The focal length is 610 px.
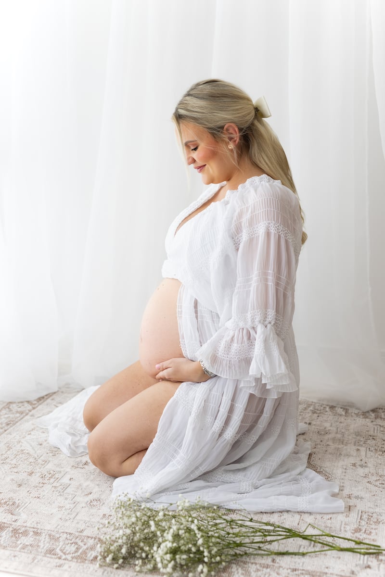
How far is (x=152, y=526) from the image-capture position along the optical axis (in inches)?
56.0

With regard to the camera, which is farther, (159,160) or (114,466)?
(159,160)

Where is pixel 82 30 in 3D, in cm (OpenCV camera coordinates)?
(-52, -122, 286)

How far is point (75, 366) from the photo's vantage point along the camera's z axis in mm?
2793

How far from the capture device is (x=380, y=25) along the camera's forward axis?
2.38m

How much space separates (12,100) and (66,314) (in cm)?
104

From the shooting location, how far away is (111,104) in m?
2.71

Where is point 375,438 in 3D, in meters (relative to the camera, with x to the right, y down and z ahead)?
(0.67, 0.55, 2.21)

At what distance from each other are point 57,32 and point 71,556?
2279 mm

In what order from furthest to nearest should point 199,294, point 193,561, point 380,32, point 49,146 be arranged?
1. point 49,146
2. point 380,32
3. point 199,294
4. point 193,561

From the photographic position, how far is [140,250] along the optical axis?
278 cm

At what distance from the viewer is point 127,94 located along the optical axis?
2.70 m

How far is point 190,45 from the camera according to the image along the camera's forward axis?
2629mm

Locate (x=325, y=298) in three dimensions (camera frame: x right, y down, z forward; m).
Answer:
(0.59, 0.05, 2.68)

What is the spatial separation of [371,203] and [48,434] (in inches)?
67.1

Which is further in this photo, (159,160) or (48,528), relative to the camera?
(159,160)

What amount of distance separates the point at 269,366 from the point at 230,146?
0.68 metres

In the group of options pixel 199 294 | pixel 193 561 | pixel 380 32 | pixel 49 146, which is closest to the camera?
pixel 193 561

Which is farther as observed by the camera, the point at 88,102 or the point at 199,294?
the point at 88,102

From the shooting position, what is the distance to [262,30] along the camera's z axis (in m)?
2.55

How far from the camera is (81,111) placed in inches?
114

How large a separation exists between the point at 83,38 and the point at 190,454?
81.4 inches

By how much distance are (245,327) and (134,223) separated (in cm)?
123
